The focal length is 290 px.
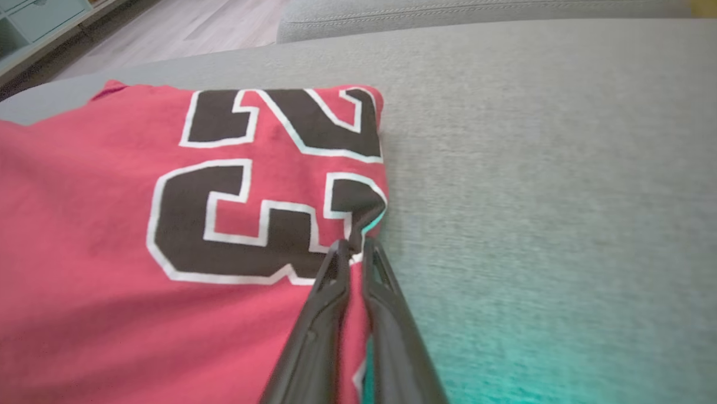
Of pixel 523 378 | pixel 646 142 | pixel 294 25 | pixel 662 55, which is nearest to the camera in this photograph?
pixel 523 378

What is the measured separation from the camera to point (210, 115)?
110 millimetres

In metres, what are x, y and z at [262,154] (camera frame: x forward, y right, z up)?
(0.102, -0.033, 0.017)

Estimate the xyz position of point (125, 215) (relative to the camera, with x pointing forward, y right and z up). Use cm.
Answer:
(9.1, -7.6, -0.4)

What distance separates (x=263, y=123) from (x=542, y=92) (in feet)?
0.460

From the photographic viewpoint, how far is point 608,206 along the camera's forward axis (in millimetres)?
106

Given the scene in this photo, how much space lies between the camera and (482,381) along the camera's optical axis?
0.257 feet

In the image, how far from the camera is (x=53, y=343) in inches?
3.03

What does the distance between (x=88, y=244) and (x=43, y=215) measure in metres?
0.026

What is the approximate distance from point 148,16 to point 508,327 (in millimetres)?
2778

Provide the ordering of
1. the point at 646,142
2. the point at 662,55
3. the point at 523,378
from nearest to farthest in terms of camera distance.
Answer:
the point at 523,378
the point at 646,142
the point at 662,55

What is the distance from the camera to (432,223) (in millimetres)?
112

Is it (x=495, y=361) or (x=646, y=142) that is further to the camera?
(x=646, y=142)

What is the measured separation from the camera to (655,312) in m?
0.082

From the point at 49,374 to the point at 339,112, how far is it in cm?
12.7

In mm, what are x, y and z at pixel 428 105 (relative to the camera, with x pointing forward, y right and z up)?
(160, 37, 51)

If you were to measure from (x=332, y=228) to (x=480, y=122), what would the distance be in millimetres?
94

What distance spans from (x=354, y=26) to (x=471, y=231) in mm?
388

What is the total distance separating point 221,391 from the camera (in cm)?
7.4

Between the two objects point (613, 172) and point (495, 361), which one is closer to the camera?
point (495, 361)

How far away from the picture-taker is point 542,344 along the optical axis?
0.082 meters

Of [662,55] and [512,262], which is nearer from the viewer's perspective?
[512,262]

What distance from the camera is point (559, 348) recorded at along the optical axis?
8.1cm
